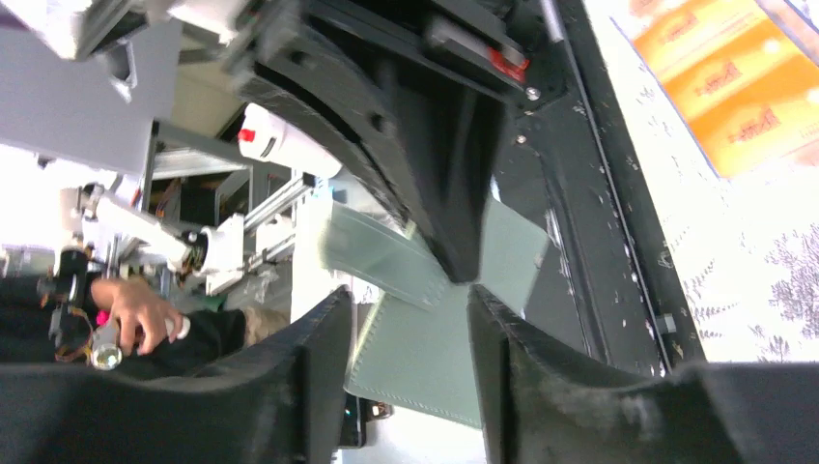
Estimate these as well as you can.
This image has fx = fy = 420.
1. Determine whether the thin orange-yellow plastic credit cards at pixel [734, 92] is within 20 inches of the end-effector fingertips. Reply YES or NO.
YES
